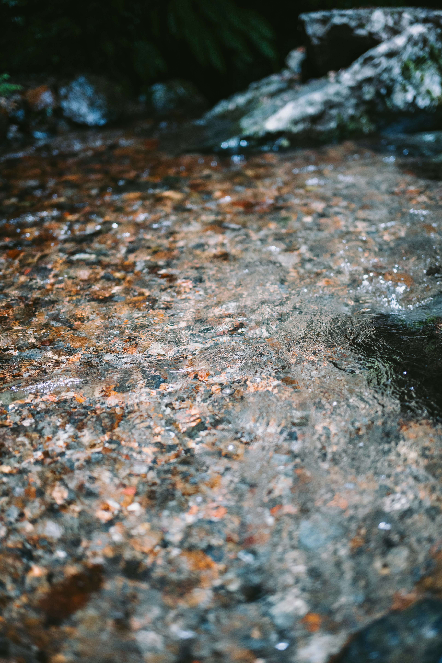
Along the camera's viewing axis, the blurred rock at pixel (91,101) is 192.6cm out.
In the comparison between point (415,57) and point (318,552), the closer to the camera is point (318,552).
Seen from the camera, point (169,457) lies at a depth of 80.1cm.
